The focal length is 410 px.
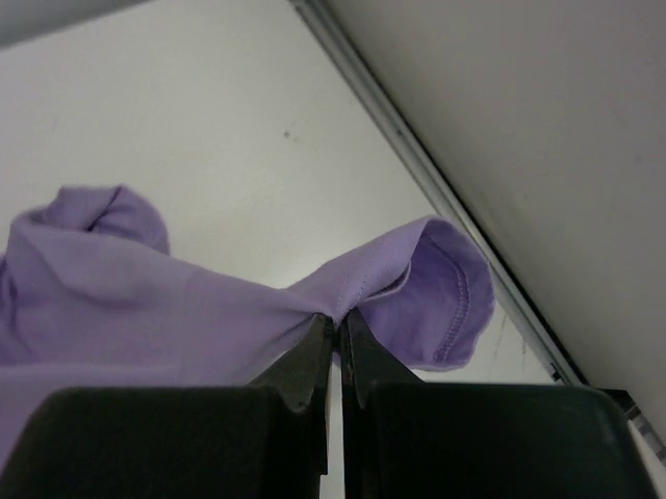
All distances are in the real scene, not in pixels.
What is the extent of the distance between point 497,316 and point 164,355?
1.137ft

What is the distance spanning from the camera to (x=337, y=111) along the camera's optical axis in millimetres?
512

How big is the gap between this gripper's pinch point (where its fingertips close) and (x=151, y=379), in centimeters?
24.5

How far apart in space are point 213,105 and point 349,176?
7.28 inches

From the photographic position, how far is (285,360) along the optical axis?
0.310 ft

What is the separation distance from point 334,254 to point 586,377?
0.360 metres

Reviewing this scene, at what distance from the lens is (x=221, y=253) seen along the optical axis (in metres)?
0.440

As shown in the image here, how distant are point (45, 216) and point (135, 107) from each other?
21.2 centimetres

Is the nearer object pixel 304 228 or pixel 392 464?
pixel 392 464

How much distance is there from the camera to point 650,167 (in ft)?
1.037

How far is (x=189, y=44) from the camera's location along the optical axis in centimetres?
51.3

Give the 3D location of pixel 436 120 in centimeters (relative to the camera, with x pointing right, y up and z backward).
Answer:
(12.6, 16.9, -52.1)

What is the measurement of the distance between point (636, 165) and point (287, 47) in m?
0.419

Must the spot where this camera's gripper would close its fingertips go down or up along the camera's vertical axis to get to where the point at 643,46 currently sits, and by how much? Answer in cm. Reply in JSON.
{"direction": "up", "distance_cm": 16.5}

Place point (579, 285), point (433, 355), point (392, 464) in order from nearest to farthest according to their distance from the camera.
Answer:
point (392, 464) < point (433, 355) < point (579, 285)

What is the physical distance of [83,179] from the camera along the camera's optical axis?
44.4 centimetres

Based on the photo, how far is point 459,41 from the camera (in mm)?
421

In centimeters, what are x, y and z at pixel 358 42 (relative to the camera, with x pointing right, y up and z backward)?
(2.9, 29.8, -57.6)

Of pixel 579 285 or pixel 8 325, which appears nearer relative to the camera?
pixel 8 325

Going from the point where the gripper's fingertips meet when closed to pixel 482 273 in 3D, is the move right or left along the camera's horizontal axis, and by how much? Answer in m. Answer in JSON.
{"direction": "right", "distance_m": 0.060}

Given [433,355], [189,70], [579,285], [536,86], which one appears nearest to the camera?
[433,355]

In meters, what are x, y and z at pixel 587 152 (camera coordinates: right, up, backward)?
(0.220, 0.088, -0.358)

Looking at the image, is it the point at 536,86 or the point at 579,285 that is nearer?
the point at 536,86

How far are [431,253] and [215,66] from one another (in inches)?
17.99

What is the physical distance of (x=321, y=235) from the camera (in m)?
0.461

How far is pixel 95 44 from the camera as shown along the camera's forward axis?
0.496 meters

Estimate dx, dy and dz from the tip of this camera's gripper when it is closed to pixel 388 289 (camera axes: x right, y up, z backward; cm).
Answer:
(2.1, 0.9, -0.5)
